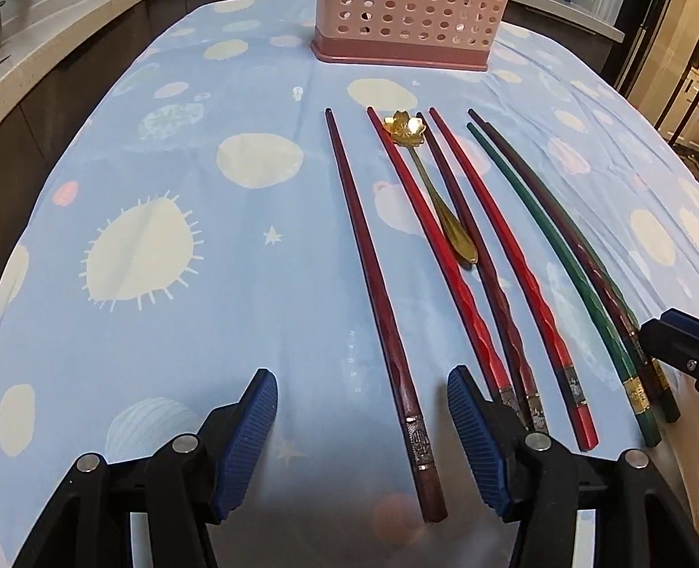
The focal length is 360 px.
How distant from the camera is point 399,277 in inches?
6.13

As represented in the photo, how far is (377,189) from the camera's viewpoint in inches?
7.26

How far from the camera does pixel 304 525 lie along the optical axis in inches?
3.90

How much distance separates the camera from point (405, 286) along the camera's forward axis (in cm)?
15.3

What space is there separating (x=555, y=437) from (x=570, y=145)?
243mm

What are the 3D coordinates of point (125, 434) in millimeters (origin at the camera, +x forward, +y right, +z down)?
(107, -85, 57)

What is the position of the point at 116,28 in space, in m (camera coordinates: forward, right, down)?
(0.409, -0.425, -0.455)

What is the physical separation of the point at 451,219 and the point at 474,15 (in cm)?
24.4

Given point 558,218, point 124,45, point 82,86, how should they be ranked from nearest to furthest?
point 558,218 → point 82,86 → point 124,45

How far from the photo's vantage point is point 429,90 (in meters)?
0.259

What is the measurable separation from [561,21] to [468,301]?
3.410 ft

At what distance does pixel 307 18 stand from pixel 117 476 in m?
0.473

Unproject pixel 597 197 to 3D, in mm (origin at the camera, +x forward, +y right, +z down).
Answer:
(208, 180, -63)

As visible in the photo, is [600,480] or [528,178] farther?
[528,178]

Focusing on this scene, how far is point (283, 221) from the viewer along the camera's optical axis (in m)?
0.167

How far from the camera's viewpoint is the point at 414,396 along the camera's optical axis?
126 millimetres

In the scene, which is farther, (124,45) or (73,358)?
(124,45)

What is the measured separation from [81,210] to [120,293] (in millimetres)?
75

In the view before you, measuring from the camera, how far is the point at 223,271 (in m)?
0.149

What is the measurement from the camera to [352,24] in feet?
0.817

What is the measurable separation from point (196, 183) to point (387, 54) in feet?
0.726

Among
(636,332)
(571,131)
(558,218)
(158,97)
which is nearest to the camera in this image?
(636,332)

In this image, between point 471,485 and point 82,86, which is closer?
point 471,485
